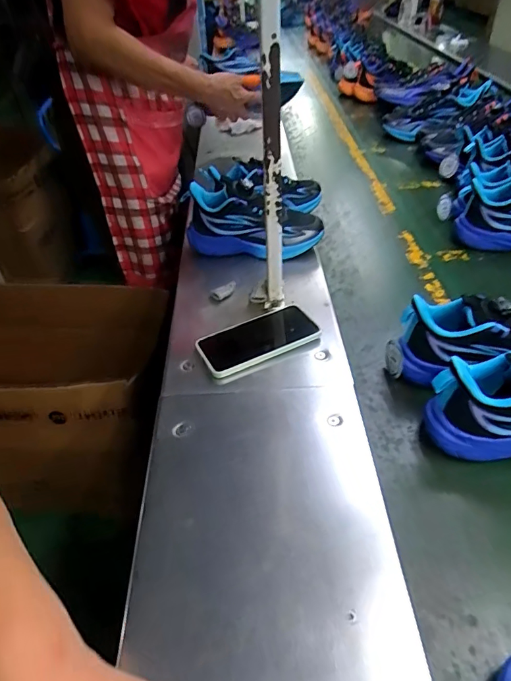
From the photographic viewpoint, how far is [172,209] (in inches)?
43.14

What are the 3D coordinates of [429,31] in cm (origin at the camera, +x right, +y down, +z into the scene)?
(87.7, -156.2, 232.3)

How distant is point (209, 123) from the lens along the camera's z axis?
1.193 m

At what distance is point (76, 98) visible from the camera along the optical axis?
922 millimetres

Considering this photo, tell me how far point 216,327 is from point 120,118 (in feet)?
1.819

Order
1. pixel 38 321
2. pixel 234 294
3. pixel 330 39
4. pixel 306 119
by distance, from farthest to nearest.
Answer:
pixel 330 39 → pixel 306 119 → pixel 38 321 → pixel 234 294

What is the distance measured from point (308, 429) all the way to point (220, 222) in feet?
1.326

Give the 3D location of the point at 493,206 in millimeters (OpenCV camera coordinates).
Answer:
(399, -225, 771)

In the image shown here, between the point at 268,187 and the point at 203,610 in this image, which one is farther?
the point at 268,187

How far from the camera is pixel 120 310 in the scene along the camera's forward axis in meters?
1.164

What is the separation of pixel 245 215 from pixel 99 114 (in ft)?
1.402

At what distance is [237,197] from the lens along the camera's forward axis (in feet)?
2.398

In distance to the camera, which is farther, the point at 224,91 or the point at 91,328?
the point at 91,328

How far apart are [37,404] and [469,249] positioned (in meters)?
0.845

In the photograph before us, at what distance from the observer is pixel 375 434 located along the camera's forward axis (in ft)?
1.721

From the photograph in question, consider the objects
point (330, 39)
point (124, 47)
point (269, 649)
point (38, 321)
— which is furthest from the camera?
point (330, 39)

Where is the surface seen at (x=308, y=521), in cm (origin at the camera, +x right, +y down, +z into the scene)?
(5.0, 17.0, 43.2)

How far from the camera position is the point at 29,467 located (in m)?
0.956

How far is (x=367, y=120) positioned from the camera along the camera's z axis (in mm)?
1463

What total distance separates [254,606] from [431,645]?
14.5 cm

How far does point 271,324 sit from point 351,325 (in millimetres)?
126

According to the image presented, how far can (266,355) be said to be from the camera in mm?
597
